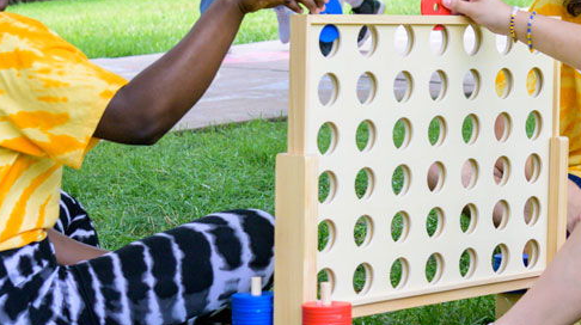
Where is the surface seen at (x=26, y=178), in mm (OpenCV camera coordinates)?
(-559, 33, 2822)

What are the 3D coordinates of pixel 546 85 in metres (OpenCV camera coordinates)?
(0.65, -0.20, 3.24)

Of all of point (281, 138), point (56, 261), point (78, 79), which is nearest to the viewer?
point (78, 79)

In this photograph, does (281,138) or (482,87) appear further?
(281,138)

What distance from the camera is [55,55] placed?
2.66m

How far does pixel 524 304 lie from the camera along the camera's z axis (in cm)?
266

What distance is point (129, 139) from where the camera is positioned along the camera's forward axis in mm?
2687

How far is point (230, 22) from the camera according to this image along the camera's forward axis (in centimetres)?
269

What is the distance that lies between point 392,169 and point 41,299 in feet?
2.70

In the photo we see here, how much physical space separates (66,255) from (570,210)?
1.39m

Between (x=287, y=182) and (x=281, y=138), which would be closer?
(x=287, y=182)

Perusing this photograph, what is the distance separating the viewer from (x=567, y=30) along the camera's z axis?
9.87ft

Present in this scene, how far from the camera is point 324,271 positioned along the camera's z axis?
2.92 meters

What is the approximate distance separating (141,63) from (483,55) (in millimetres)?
5191

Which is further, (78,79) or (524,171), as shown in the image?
(524,171)

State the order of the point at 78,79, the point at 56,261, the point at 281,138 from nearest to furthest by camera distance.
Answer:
the point at 78,79 → the point at 56,261 → the point at 281,138

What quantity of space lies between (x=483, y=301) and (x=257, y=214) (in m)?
0.80

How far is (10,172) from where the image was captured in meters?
2.76

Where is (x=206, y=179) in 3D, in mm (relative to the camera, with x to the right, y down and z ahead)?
(-319, 65, 4982)

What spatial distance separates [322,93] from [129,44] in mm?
2617

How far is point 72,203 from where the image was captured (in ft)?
11.7

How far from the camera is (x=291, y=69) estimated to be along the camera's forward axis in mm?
2770

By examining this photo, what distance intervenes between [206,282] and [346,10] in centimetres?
813
